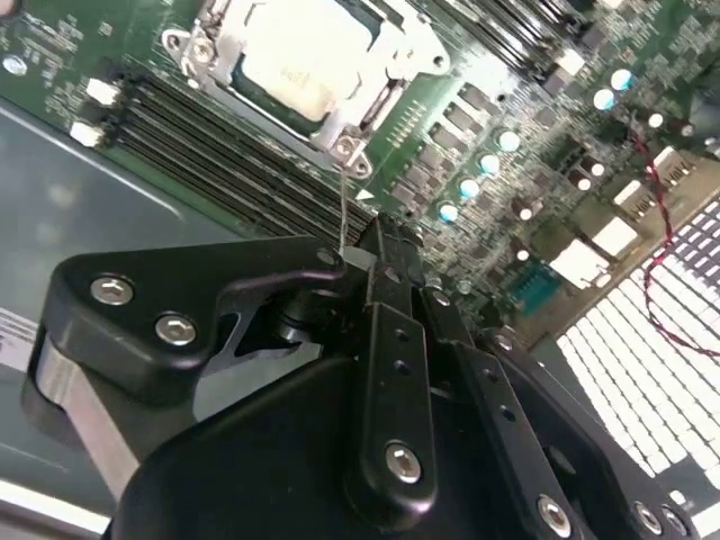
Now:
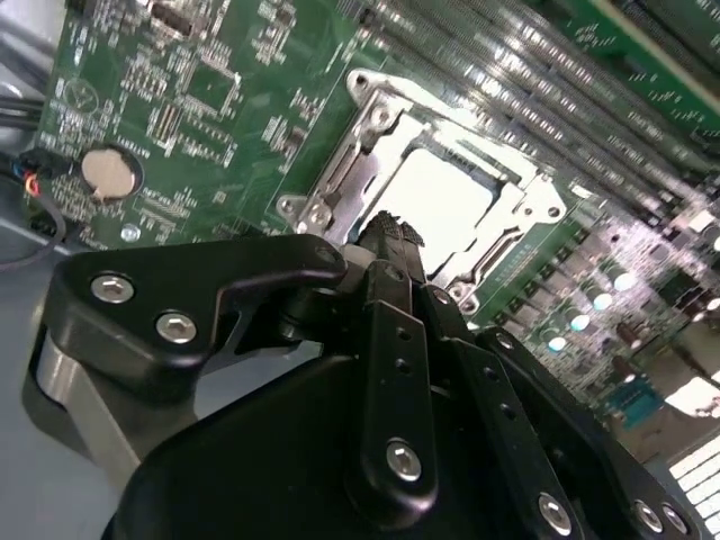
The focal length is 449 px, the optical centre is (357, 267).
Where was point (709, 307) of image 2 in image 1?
[594, 173]
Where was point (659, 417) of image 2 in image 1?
[553, 300]
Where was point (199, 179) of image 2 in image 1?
[81, 6]
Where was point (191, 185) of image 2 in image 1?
[74, 12]
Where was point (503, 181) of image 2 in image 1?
[381, 18]
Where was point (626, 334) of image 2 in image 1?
[518, 207]
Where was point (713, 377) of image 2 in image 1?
[595, 242]
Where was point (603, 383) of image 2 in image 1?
[503, 269]
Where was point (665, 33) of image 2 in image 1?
out of view
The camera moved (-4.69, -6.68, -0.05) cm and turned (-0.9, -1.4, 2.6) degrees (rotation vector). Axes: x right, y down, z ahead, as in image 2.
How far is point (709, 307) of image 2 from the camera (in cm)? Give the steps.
Same point in image 1: (594, 173)
Lens distortion: small
With the camera's turn undone = (594, 173) rotated by (0.9, 1.4, -2.6) degrees = (604, 153)
Shift in y = 153 − 307 = -154 px
Pixels from centre = 153 − 267 = -114 px
Depth = (focal length × move down − pixels from centre × move ahead) / shift = (449 × (-6.68) − (-114) × (-0.05)) / (-154) = (-2999.32 − 5.7) / (-154) = -3005.02 / (-154) = 19.5 cm
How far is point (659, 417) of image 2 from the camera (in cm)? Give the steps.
Same point in image 1: (553, 300)
Lens distortion: small
With the camera's turn undone = (553, 300) rotated by (0.9, 1.4, -2.6) degrees = (567, 284)
Shift in y = 284 − 417 = -133 px
Pixels from centre = 284 − 267 = 17 px
Depth = (focal length × move down − pixels from centre × move ahead) / shift = (449 × (-6.68) − 17 × (-0.05)) / (-133) = (-2999.32 − (-0.85)) / (-133) = -2998.47 / (-133) = 22.5 cm
